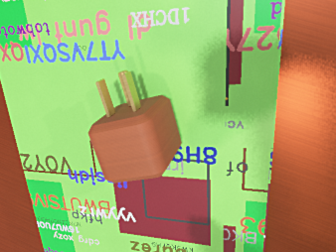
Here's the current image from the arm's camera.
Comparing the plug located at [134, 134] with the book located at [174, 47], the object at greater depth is the book.
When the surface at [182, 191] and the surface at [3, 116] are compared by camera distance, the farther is the surface at [3, 116].
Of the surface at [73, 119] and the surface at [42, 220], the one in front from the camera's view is the surface at [73, 119].
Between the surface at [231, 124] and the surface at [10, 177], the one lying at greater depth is the surface at [10, 177].
